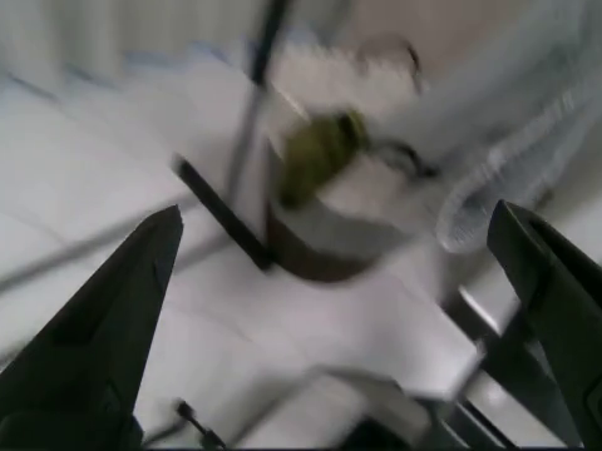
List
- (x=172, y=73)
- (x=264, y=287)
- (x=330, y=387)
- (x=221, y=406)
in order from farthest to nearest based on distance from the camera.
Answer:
(x=172, y=73), (x=264, y=287), (x=221, y=406), (x=330, y=387)

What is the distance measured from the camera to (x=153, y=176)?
110.3cm

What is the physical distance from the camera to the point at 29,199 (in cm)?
94.9

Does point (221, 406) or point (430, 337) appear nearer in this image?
point (221, 406)

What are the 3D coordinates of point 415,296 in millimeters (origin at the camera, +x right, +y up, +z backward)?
(326, -203, -1166)

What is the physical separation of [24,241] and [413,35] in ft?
4.387

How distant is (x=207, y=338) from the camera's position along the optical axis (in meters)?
0.898

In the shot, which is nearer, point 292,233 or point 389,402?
point 389,402

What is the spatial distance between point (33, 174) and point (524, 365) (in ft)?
3.608

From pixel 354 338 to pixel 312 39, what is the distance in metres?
1.335

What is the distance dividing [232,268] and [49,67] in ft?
2.319

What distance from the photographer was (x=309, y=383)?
0.660 metres

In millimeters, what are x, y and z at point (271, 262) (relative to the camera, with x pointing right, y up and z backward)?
(-77, -94, -1043)

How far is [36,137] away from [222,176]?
0.486m

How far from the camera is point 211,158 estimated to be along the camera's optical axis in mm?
1206

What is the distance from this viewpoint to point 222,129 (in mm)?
1289

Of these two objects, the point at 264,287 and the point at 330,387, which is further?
the point at 264,287

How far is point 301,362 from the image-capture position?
93.8cm

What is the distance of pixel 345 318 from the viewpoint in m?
1.045

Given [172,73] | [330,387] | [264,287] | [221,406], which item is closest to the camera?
[330,387]

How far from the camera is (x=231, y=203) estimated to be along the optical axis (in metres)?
1.038

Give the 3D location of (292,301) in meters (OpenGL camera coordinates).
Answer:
(-0.022, -0.189, -1.020)

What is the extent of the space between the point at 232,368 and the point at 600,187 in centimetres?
82.6
